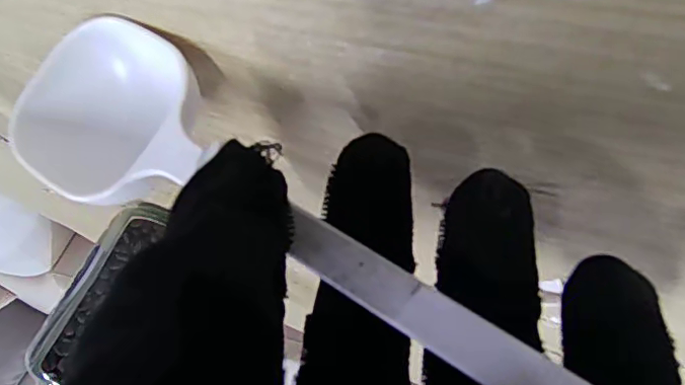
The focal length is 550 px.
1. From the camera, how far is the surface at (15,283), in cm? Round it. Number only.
93
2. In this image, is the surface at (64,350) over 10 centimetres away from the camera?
Yes.
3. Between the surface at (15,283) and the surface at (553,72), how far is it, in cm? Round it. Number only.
104
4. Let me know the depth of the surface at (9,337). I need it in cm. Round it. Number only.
88
